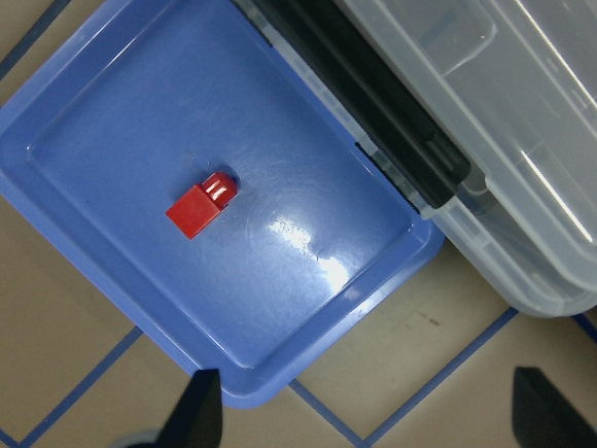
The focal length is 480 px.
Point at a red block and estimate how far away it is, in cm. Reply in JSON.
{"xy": [204, 201], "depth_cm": 39.3}
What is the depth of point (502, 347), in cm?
45.1
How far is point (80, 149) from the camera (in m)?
0.414
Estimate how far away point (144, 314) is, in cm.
41.3
